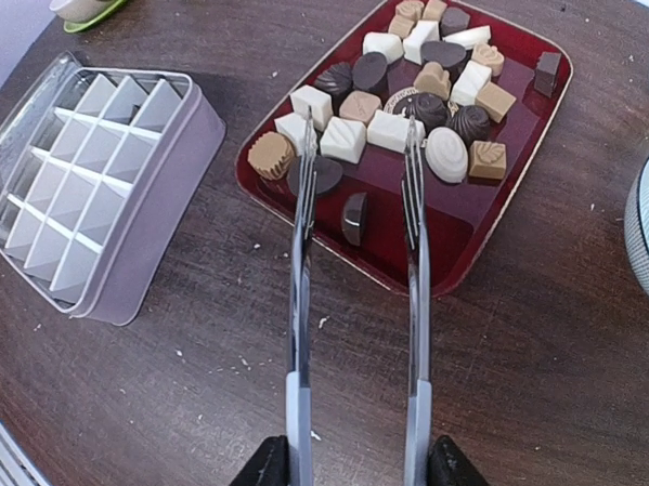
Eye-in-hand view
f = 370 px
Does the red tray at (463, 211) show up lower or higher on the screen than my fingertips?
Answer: higher
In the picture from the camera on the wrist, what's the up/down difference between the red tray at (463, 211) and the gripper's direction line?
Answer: up: 1 inch
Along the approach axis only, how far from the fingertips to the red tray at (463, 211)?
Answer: about 6 inches
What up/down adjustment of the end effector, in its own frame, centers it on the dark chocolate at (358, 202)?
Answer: up: 1 inch
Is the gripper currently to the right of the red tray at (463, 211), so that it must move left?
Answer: no
